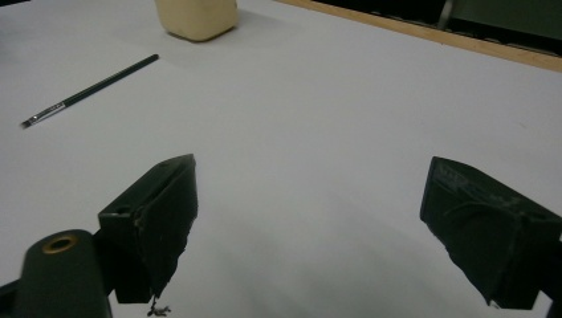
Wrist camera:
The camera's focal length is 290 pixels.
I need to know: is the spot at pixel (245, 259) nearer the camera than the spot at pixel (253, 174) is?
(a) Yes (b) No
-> (a) Yes
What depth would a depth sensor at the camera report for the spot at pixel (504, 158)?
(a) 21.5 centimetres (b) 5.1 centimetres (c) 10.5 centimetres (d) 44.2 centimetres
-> (a) 21.5 centimetres
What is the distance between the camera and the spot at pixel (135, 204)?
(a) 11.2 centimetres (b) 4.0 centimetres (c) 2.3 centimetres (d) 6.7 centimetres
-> (d) 6.7 centimetres
